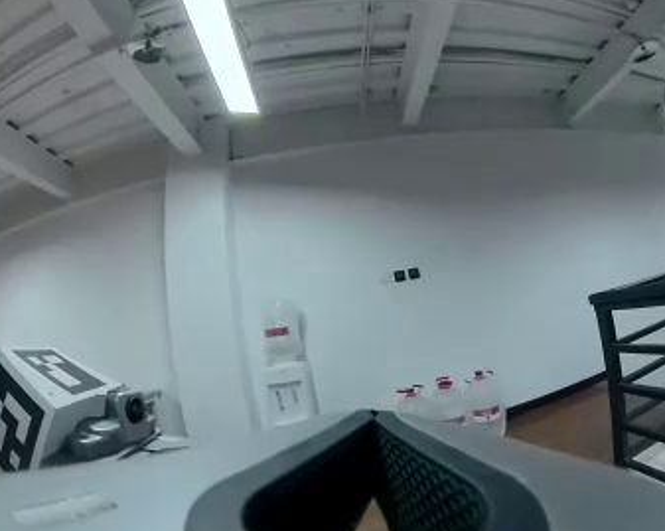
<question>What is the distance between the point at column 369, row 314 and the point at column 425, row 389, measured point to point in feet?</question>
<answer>2.4 feet</answer>
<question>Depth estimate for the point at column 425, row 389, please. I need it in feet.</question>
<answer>6.8 feet</answer>
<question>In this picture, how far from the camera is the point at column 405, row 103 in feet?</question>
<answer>7.3 feet</answer>
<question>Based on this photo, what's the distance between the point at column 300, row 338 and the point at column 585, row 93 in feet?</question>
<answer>11.5 feet</answer>
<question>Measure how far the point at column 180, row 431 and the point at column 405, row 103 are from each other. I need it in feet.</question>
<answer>10.8 feet</answer>
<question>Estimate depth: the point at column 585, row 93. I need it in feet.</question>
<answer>6.7 feet</answer>
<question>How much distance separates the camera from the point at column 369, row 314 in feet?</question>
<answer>7.6 feet</answer>
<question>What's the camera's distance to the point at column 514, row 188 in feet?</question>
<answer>7.7 feet</answer>
